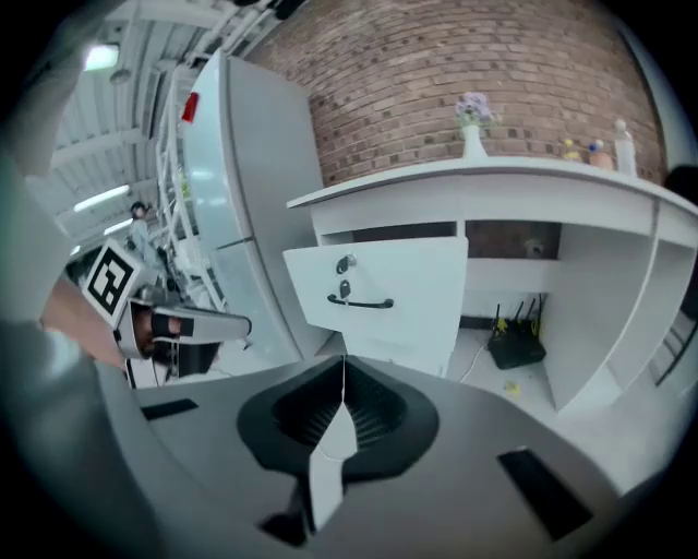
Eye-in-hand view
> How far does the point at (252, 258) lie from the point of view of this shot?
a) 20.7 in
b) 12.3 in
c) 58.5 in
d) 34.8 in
a)
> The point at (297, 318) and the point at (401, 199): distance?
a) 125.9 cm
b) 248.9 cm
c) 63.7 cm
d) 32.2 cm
c)
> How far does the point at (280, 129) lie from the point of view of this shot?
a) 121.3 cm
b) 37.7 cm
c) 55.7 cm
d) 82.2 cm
c)
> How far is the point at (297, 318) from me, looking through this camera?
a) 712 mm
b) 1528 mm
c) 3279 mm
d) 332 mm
a)
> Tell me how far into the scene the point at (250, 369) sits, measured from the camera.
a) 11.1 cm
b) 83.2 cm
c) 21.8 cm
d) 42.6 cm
b)
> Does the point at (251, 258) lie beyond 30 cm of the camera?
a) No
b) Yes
b)
